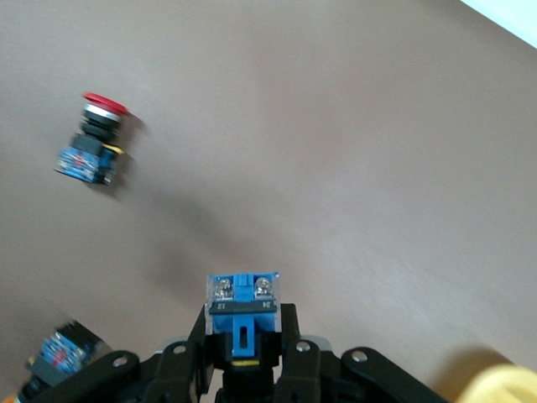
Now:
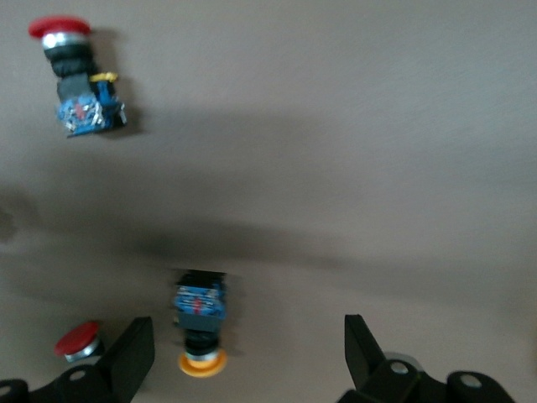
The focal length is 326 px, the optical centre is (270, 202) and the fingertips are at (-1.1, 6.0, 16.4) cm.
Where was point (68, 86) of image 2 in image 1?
[84, 141]
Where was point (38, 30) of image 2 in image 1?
[89, 98]
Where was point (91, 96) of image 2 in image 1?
[94, 157]
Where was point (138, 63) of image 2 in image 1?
[144, 152]
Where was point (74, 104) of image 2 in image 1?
[77, 154]
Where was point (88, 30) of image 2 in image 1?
[125, 113]
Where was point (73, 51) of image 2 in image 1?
[104, 122]
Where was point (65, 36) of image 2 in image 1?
[105, 111]
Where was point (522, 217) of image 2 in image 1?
out of view
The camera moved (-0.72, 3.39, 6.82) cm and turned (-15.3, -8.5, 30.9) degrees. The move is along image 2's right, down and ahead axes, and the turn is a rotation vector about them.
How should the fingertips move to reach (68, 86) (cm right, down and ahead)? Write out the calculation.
Same point in image 1: (84, 141)
Lens distortion: small
With the camera's turn undone = (84, 141) rotated by (15.3, 8.5, -30.9) degrees = (108, 150)
Shift in y = 150 − 86 = 64 px
Pixels from centre = 150 − 202 = -52 px
Depth = (focal length × move down − pixels from centre × move ahead) / shift = (326 × 3.39 − (-52) × 6.82) / 64 = (1105.14 − (-354.64)) / 64 = 1459.78 / 64 = 22.8 cm
Right of the camera ≈ -14.3 cm
Down from the camera ≈ -8.2 cm
Offset = (right, down, depth) − fingertips = (-14.3, -8.2, 22.8) − (-1.1, 6.0, 16.4) = (-13.2, -14.2, 6.4) cm
Is that point where the fingertips would close? no
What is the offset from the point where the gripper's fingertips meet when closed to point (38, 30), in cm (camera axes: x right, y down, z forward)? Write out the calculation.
Same point in image 1: (89, 98)
Lens distortion: small
With the camera's turn undone = (89, 98) rotated by (15.3, 8.5, -30.9) degrees = (85, 110)
Shift in y = 110 − 30 = 80 px
Pixels from centre = 110 − 202 = -92 px
Depth = (focal length × move down − pixels from centre × move ahead) / shift = (326 × 3.39 − (-92) × 6.82) / 80 = (1105.14 − (-627.44)) / 80 = 1732.58 / 80 = 21.7 cm
Right of the camera ≈ -15.6 cm
Down from the camera ≈ -11.6 cm
Offset = (right, down, depth) − fingertips = (-15.6, -11.6, 21.7) − (-1.1, 6.0, 16.4) = (-14.5, -17.6, 5.3) cm
Is that point where the fingertips would close? no
